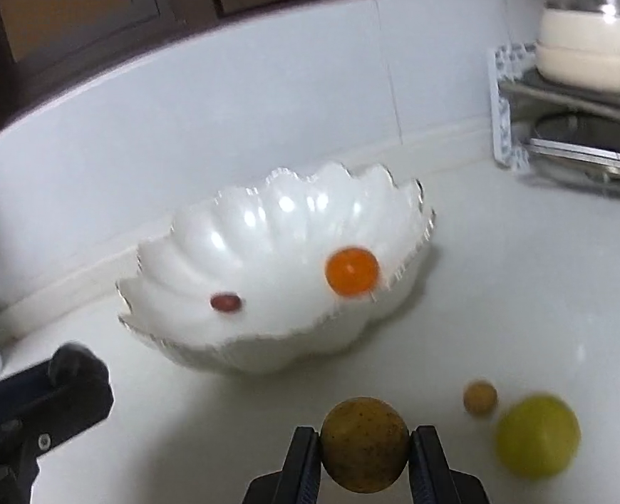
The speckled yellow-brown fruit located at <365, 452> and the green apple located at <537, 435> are 133 mm apart.
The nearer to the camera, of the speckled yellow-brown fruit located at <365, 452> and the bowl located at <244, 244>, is the speckled yellow-brown fruit.
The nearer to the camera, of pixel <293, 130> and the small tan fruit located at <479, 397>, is the small tan fruit located at <479, 397>.
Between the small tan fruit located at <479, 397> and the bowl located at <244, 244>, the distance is 312 mm.
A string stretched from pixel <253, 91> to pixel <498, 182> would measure 316 mm.
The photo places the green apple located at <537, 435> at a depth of 183 mm.
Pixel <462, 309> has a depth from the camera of 336 mm.
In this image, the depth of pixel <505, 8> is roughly 492 mm.
